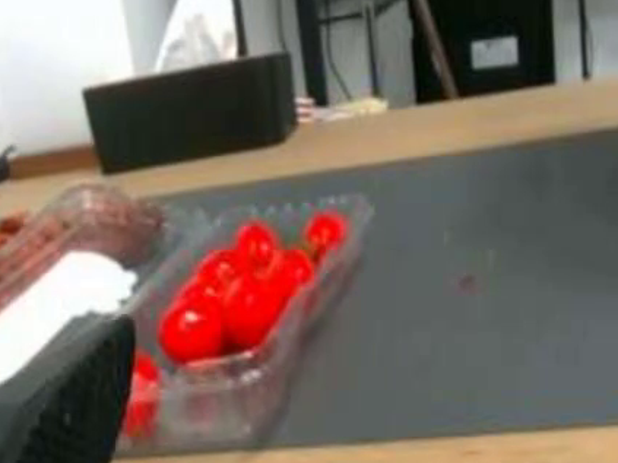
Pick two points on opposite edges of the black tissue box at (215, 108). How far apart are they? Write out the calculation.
Physical span: about 23.8 cm
Edge pixels: (91, 131), (293, 94)
Span in pixels = sqrt((293 - 91)^2 + (131 - 94)^2) = 205 px
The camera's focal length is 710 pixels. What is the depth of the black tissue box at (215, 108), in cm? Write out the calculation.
Distance from the camera = focal length * physical span / span in pixels = 710 * 23.8 / 205 = 82.4 cm
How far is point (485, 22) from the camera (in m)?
2.710
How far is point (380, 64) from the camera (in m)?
1.931
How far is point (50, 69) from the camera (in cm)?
90.5
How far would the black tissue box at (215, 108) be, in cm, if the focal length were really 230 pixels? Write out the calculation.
Distance from the camera = focal length * physical span / span in pixels = 230 * 23.8 / 205 = 26.7 cm
